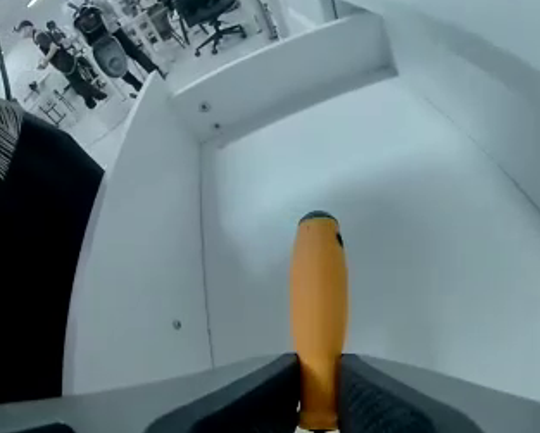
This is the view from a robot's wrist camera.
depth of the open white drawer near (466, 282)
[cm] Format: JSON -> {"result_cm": 14.6}
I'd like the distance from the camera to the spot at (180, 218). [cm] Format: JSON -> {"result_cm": 24.9}
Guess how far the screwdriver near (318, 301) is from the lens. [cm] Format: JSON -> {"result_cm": 10.8}
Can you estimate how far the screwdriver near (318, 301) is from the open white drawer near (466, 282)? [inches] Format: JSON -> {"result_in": 4.8}
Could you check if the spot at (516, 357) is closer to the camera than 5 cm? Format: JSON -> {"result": false}
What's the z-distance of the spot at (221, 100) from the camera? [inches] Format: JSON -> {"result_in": 13.0}
